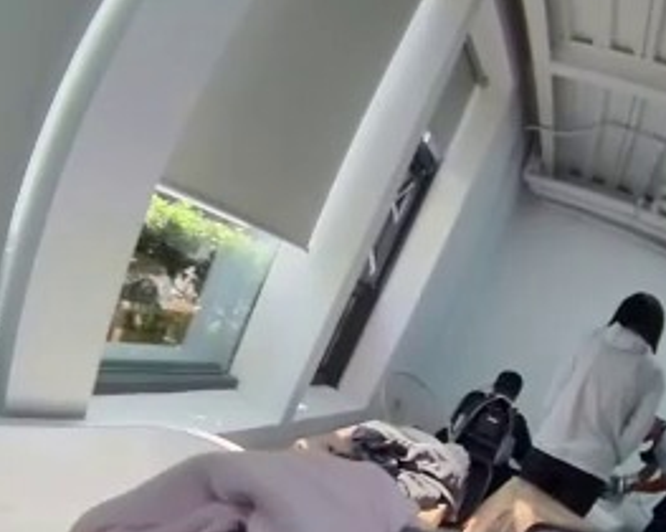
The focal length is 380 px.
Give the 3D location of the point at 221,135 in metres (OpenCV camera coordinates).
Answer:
(-0.304, -0.371, 1.046)

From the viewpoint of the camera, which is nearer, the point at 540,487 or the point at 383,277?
the point at 540,487

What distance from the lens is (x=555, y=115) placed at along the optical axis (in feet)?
8.416

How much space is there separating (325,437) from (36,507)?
879 mm

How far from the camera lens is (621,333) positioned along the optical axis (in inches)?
51.02

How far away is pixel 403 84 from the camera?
59.37 inches

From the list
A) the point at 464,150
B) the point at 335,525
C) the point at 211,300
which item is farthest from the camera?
the point at 464,150

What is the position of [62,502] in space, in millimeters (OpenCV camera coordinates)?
(-634, 518, 647)

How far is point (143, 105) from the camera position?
0.698 metres

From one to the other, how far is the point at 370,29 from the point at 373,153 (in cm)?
46.5

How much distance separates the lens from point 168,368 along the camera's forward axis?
4.393ft

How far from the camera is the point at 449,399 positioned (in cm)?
314.0

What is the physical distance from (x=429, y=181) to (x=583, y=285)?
5.789ft

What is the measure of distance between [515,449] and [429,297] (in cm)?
102.4

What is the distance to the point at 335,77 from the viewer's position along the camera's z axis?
4.323 ft

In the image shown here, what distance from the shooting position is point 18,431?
0.580 meters

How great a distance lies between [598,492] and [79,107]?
1.983m

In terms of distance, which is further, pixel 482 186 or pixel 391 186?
pixel 482 186

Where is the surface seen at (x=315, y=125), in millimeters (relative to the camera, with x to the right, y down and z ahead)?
(-59, -488, 1321)

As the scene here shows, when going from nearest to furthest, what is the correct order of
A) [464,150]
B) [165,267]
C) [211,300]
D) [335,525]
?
[335,525], [165,267], [211,300], [464,150]

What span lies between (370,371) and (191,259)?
1286 mm

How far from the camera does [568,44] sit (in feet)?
6.384

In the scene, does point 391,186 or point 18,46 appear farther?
point 391,186
